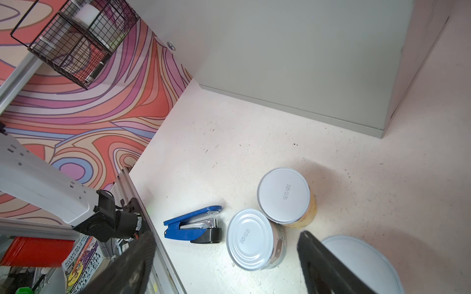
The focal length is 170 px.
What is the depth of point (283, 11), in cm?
18.1
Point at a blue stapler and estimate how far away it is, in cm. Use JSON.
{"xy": [192, 227], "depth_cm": 34.5}
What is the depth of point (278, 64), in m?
0.26
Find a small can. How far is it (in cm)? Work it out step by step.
Position in the image: (255, 240)
Edges: (238, 265), (270, 221)
Size in pixels = sqrt((270 - 238)**2 + (265 - 221)**2) = 54 px
Physical size ~ 7.2 cm
Distance from the camera = focal length * physical size / size in pixels = 170 * 7.2 / 54 = 22.7 cm
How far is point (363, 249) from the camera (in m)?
0.17
